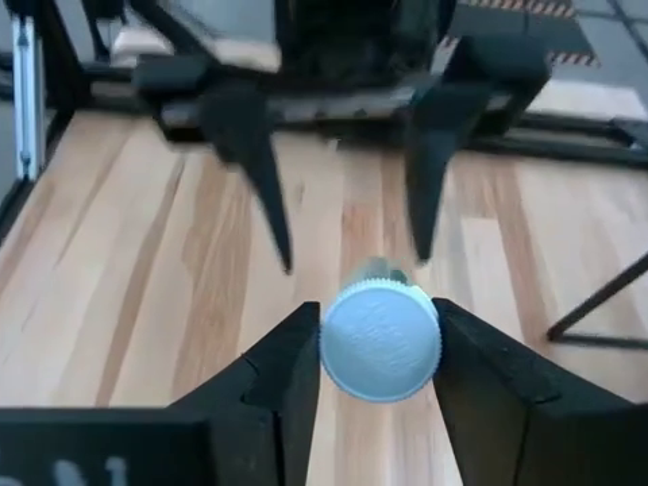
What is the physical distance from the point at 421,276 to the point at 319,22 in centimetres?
29.1

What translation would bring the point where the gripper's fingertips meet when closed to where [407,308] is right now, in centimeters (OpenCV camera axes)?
(0.5, -0.5, -1.6)

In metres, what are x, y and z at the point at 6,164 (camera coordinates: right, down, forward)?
(-0.337, -0.084, 0.465)

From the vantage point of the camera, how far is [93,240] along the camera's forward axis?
1.388 feet

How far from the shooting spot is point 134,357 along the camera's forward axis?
36.4cm

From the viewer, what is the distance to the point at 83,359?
14.13 inches

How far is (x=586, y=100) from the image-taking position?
0.62 m

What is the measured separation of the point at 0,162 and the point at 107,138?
0.11 metres

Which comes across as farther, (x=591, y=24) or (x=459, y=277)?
(x=591, y=24)

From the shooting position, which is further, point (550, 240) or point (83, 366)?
point (550, 240)

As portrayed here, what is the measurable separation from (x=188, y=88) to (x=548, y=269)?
1.340ft

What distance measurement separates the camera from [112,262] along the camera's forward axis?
412mm

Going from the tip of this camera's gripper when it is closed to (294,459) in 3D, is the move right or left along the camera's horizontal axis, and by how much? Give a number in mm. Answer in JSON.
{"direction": "left", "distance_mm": 18}

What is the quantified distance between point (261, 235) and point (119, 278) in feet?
0.45

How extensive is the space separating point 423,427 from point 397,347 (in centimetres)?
29.8

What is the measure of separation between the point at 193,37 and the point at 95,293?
273 mm

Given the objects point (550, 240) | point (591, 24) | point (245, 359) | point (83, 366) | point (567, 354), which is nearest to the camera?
point (245, 359)

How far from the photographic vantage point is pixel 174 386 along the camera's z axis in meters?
0.35

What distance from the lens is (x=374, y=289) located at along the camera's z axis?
9.5 cm

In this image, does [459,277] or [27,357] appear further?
[459,277]

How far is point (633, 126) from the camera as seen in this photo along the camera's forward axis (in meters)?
0.57

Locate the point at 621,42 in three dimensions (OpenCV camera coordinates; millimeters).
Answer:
(1703, -1147, 2451)

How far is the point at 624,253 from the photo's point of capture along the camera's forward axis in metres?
0.47

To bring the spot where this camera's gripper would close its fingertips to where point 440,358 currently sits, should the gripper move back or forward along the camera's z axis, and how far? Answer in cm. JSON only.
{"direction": "back", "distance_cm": 1.8}

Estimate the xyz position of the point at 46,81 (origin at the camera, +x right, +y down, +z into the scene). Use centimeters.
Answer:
(-29.6, -17.2, 46.8)

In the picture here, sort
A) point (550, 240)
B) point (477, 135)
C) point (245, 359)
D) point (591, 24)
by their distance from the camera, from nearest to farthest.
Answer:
point (245, 359), point (477, 135), point (550, 240), point (591, 24)

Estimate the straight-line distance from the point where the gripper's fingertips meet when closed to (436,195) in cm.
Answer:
10.0
